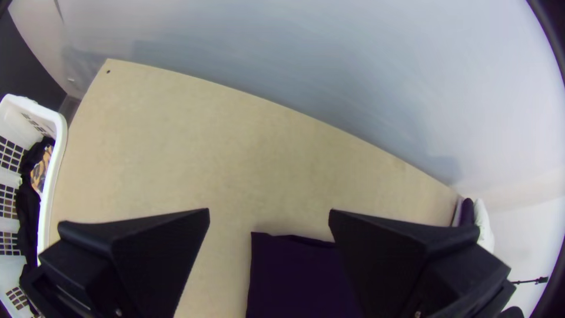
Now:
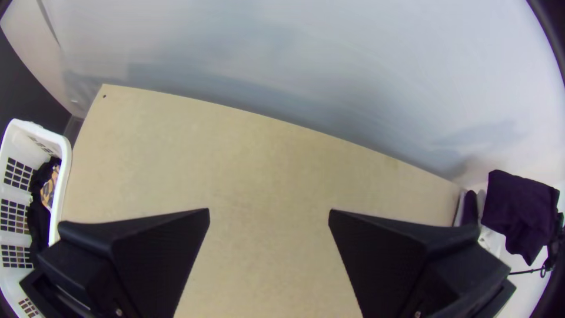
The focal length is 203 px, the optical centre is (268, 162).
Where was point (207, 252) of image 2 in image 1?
[217, 248]
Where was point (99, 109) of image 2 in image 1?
[102, 85]
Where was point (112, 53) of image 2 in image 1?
[118, 29]
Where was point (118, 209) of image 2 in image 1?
[118, 197]
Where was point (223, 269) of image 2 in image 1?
[234, 266]
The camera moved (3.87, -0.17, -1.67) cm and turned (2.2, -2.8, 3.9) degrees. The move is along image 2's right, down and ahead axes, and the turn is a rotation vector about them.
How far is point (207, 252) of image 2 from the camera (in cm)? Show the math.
Match in image 1: (217, 248)
Lens distortion: too large to triangulate
Depth ≈ 25.0 cm
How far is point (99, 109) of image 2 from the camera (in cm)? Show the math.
Match in image 1: (102, 85)
Lens distortion: too large to triangulate
Depth ≈ 26.2 cm
